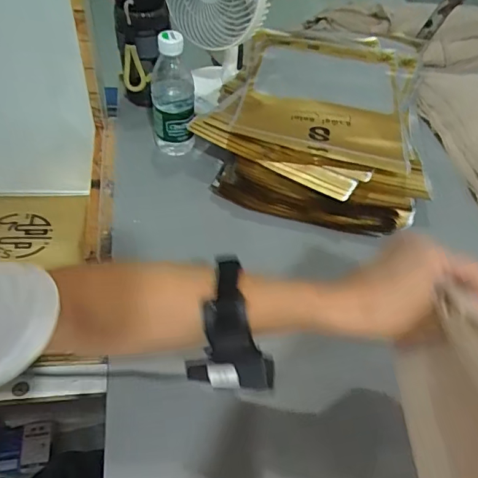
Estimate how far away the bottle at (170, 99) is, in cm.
68.1
